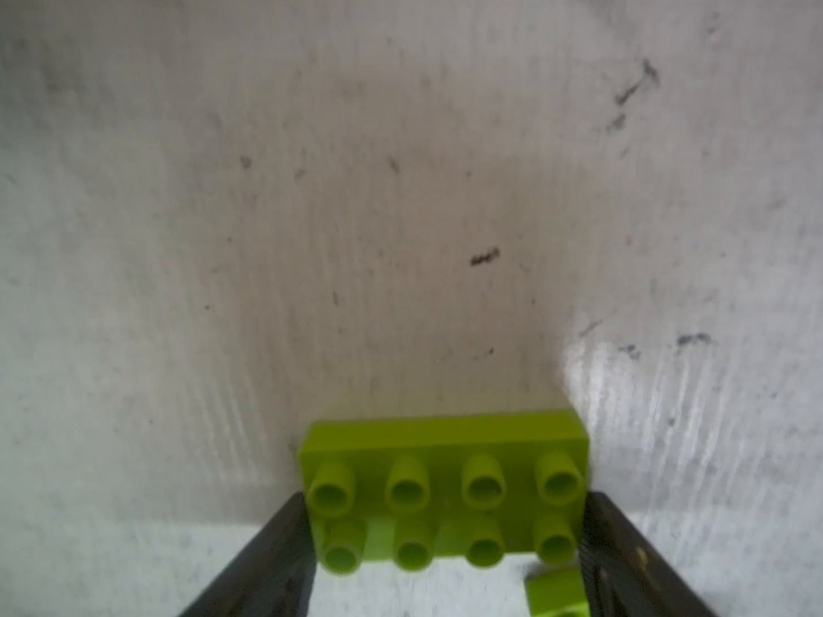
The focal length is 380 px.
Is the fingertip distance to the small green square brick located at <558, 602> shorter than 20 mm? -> No.
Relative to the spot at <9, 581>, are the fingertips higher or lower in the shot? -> In the shot, the fingertips appear higher than the spot at <9, 581>.
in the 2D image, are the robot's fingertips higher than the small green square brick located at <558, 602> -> Yes.
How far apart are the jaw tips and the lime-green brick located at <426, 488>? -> About 22 mm straight-line.
